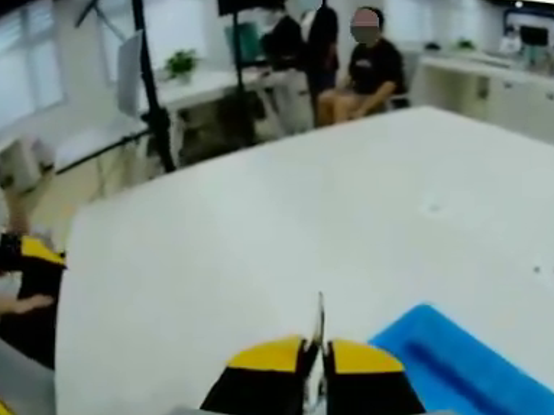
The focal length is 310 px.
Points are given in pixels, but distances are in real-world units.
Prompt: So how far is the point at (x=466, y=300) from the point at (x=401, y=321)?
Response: 12.2 centimetres

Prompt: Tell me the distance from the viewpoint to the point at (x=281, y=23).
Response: 206.7 centimetres

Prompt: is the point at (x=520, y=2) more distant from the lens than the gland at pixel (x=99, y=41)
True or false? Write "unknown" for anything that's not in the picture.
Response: unknown

